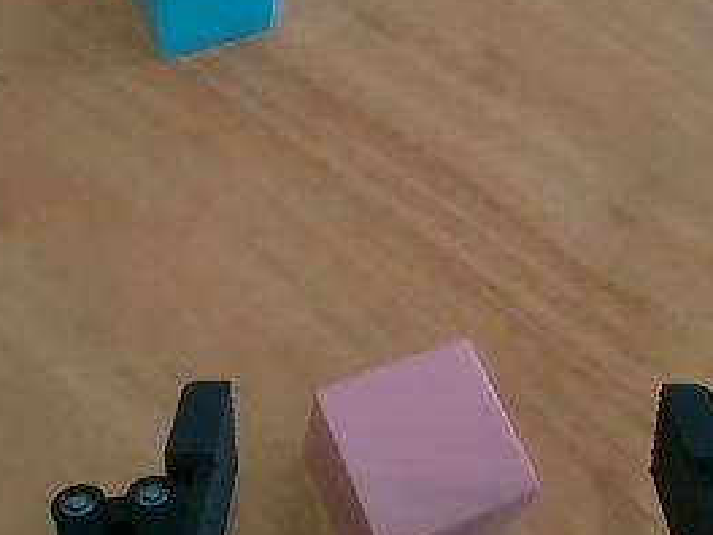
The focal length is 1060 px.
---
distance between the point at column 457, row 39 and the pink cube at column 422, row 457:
12.6 centimetres
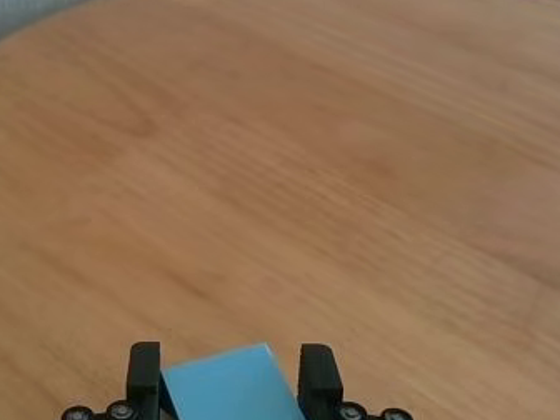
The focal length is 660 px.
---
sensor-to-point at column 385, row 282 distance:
24.6 centimetres
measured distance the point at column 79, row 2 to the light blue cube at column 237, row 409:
31.7 centimetres
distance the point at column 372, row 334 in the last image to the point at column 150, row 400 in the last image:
9.8 centimetres
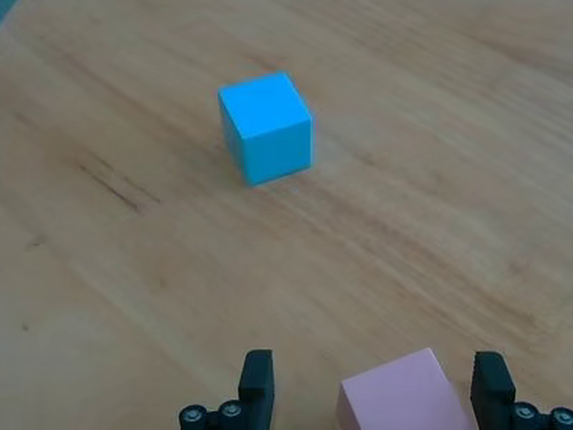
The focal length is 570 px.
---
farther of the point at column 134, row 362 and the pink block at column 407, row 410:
the point at column 134, row 362
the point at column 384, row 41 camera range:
30.4 centimetres
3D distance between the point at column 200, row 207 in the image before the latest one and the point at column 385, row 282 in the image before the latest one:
7.6 centimetres
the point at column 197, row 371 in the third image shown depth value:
19.8 centimetres
